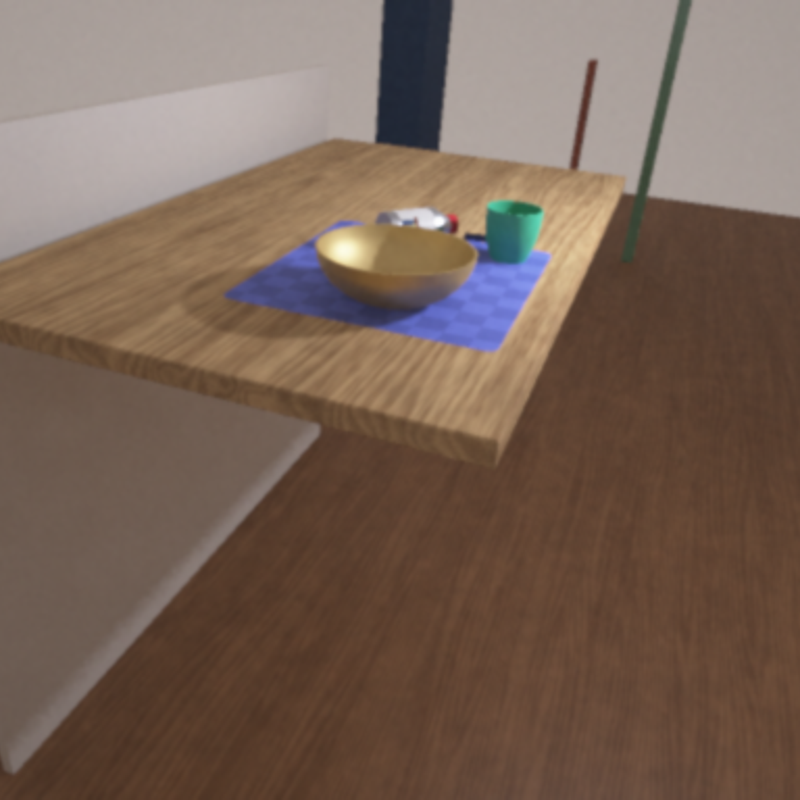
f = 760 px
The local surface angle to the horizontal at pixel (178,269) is 0 degrees.
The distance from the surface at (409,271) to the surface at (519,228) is 17.2 cm.
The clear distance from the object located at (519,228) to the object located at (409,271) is 10.5 cm.
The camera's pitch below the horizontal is 29 degrees.
